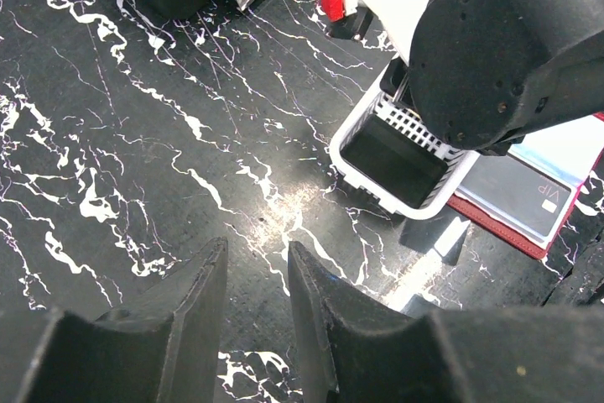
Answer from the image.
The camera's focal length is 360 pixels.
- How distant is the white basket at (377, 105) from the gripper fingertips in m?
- 0.252 meters
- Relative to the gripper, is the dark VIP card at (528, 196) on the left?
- no
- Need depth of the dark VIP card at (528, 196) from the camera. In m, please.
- 0.323 meters
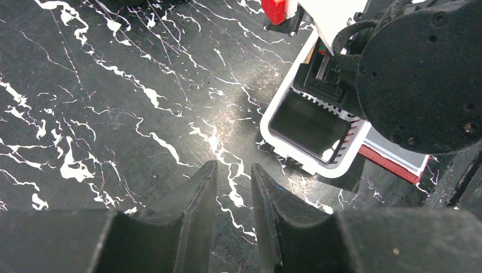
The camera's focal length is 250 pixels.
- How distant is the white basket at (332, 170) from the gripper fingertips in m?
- 0.152 meters
